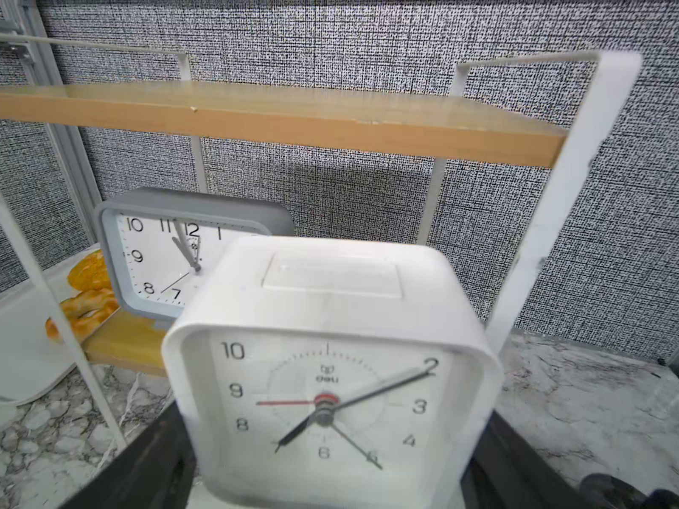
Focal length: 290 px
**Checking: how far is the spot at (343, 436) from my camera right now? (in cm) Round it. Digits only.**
9

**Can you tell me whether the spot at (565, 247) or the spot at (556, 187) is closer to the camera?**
spot at (556, 187)

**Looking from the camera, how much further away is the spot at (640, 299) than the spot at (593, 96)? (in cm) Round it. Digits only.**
39

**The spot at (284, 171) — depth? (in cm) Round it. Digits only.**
53

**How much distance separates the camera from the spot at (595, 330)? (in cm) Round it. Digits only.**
52

